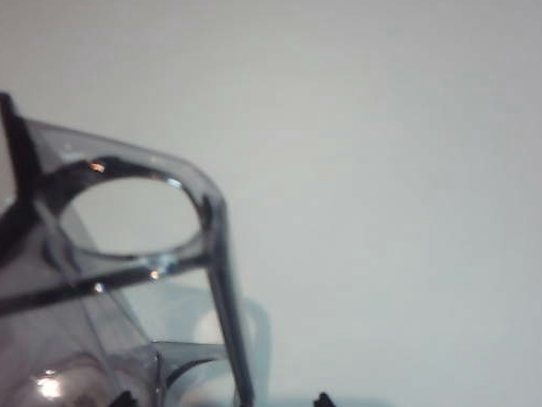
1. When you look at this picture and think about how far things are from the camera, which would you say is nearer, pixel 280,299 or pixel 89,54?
pixel 280,299
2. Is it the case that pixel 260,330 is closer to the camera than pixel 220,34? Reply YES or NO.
YES
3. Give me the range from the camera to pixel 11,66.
about 33.5 cm
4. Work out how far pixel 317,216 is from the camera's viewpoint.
about 20.1 cm
